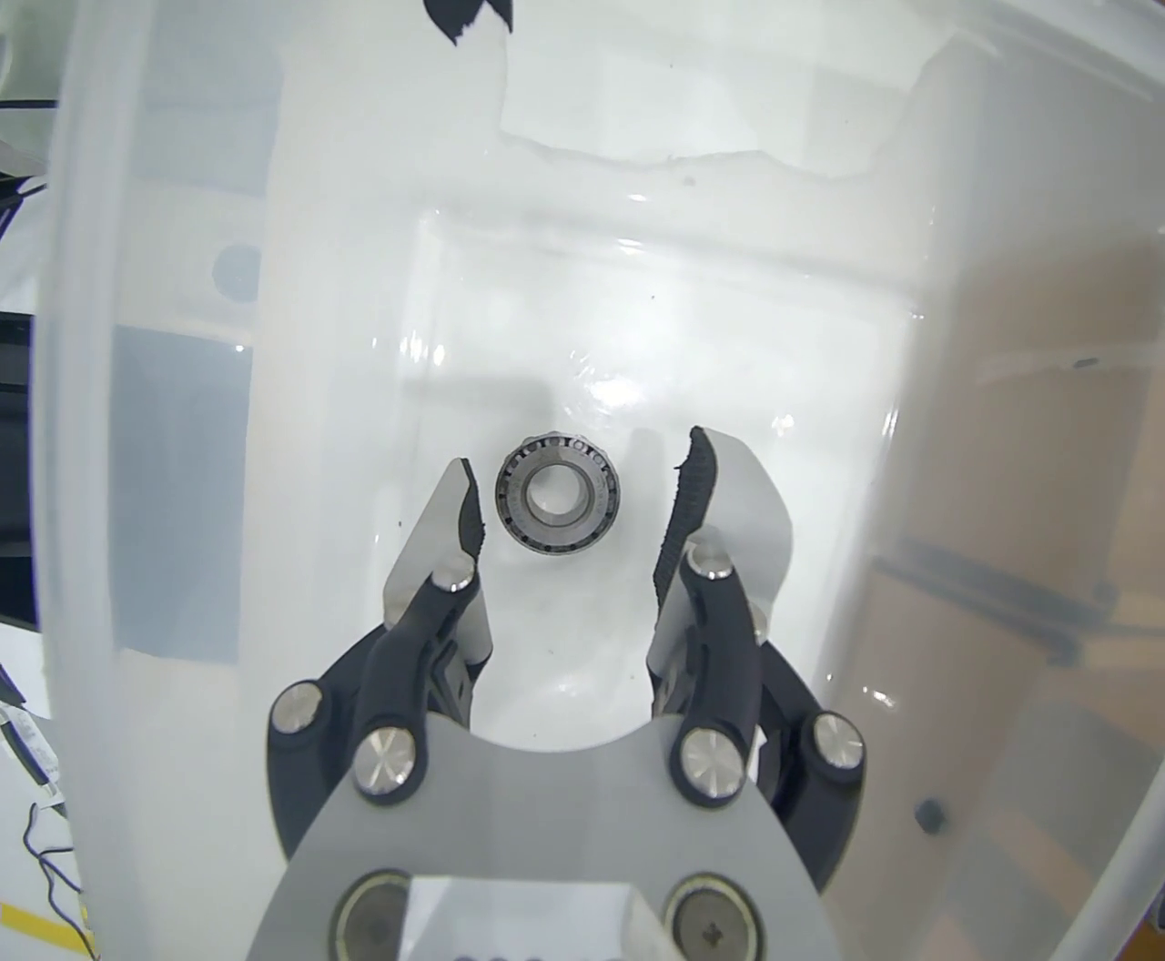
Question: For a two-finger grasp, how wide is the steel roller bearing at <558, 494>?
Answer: It's about 1.5 inches across.

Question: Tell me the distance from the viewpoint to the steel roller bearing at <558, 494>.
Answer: It's roughly 5.5 inches from the lens.

